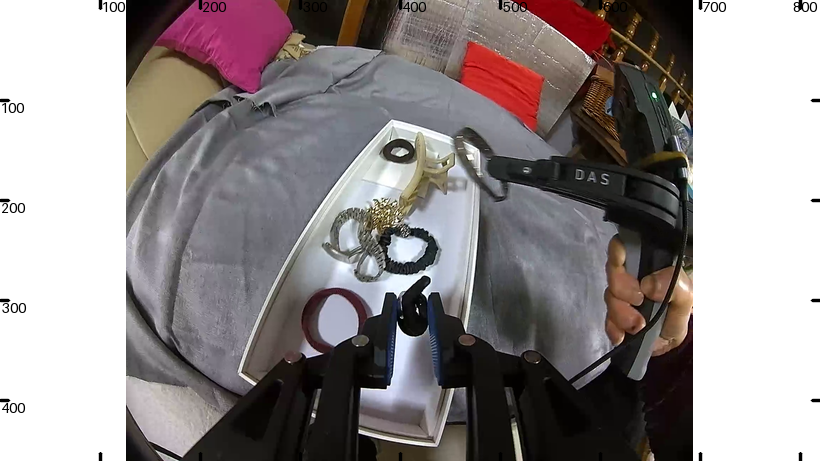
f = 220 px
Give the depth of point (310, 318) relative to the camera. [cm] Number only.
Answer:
15.3
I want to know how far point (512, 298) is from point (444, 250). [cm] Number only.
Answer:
9.6
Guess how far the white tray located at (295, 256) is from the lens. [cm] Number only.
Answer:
14.8
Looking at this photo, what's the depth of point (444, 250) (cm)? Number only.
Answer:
22.0
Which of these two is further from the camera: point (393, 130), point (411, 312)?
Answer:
point (393, 130)
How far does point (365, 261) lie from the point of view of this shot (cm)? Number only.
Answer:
19.0
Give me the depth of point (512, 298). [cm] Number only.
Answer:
21.9
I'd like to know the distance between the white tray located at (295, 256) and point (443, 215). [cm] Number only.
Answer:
16.4
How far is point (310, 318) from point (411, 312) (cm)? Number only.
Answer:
9.0
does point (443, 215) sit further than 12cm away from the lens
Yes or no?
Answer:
yes
